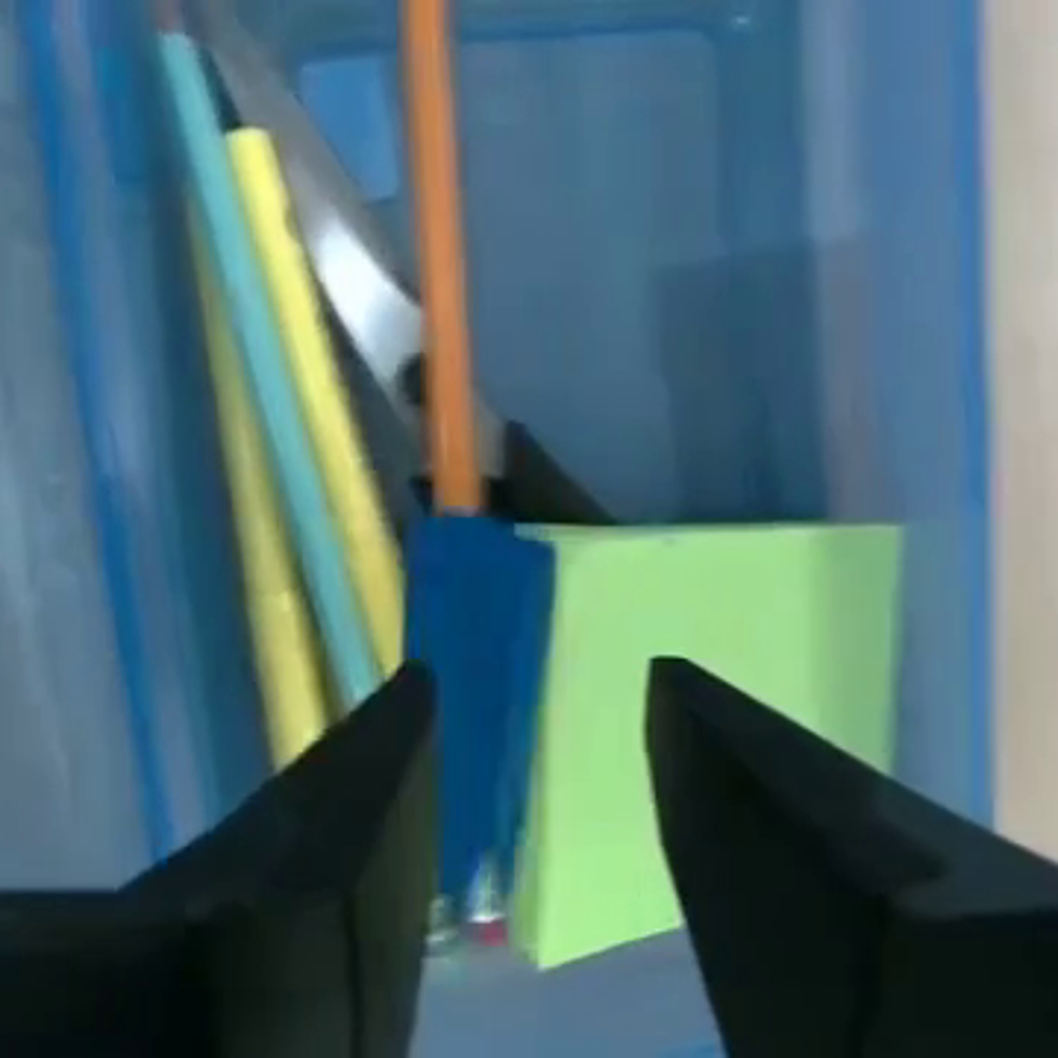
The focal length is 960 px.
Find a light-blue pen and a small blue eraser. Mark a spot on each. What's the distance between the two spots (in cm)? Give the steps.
Light-blue pen: at (277, 380), depth: about 16.9 cm
Small blue eraser: at (474, 677), depth: about 16.3 cm
Offset in the image plane: about 6.2 cm
Depth offset = 16.9 - 16.3 = 0.6 cm
Distance = sqrt(offset in the image plane^2 + depth offset^2) = sqrt(6.2^2 + 0.6^2) = 6.2 cm
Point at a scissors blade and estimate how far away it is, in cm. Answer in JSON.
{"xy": [342, 251], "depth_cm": 17.4}
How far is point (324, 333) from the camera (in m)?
0.17
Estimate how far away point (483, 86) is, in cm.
17.8
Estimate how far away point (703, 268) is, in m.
0.19
